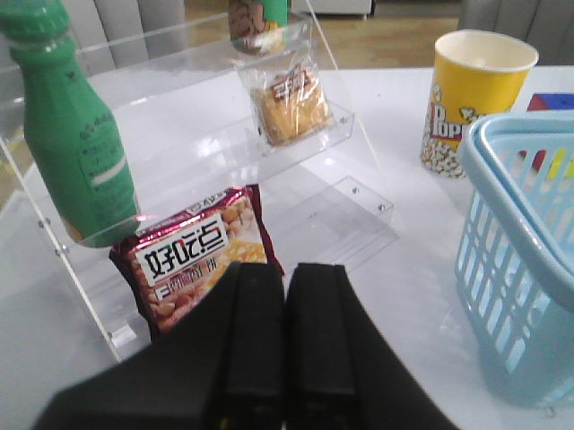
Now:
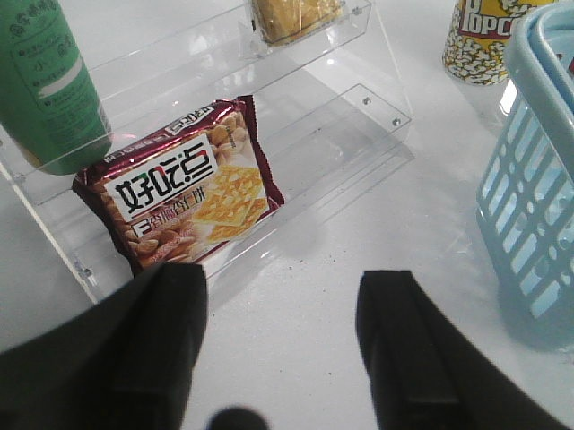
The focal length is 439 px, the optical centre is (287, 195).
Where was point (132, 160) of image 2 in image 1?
[159, 234]
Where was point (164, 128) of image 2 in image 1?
[185, 209]
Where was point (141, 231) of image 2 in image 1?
[161, 295]
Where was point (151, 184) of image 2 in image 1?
[173, 254]
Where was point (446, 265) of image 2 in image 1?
[430, 331]
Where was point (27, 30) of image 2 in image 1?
[91, 135]
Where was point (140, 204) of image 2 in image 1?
[163, 271]
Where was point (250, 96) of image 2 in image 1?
[256, 185]
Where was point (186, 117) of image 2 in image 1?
[204, 201]
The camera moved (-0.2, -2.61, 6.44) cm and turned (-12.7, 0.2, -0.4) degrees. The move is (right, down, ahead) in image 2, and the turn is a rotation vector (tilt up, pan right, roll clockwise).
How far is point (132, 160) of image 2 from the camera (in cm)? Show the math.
In image 1: (159, 234)
Lens distortion: small
With the camera's turn undone = (159, 234) rotated by (12.7, -0.2, 0.4) degrees = (157, 135)
Parallax in x = 157 - 132 = 25 px
Pixels from centre = 157 - 287 = -130 px
Depth = (focal length · move right - pixels from centre · move ahead) / parallax = (439 · (-0.2) - (-130) · 6.44) / 25 = (-87.8 - (-837.2)) / 25 = 749.4 / 25 = 30.0 cm
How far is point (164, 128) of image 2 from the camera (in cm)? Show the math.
In image 1: (185, 209)
Lens distortion: small
With the camera's turn undone = (185, 209) rotated by (12.7, -0.2, 0.4) degrees = (182, 110)
Parallax in x = 182 - 164 = 18 px
Pixels from centre = 182 - 287 = -105 px
Depth = (focal length · move right - pixels from centre · move ahead) / parallax = (439 · (-0.2) - (-105) · 6.44) / 18 = (-87.8 - (-676.2)) / 18 = 588.4 / 18 = 32.7 cm
